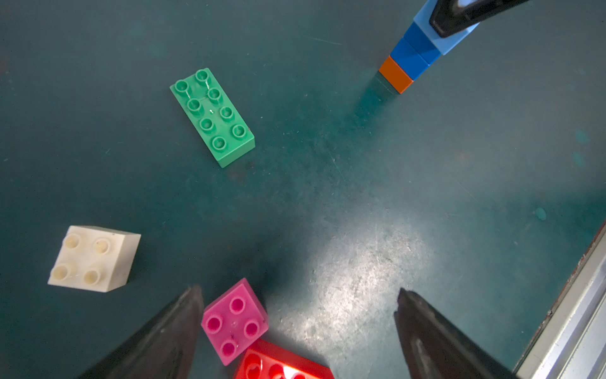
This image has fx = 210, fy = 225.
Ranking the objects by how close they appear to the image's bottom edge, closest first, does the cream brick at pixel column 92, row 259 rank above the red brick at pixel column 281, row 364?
no
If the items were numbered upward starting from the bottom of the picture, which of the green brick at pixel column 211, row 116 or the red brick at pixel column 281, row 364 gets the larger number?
the green brick
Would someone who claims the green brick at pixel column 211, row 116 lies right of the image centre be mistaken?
yes
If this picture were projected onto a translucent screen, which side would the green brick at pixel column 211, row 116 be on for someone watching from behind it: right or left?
right
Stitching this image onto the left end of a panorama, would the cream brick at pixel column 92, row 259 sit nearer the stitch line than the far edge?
no
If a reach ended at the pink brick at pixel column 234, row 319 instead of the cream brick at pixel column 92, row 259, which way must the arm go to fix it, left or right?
left
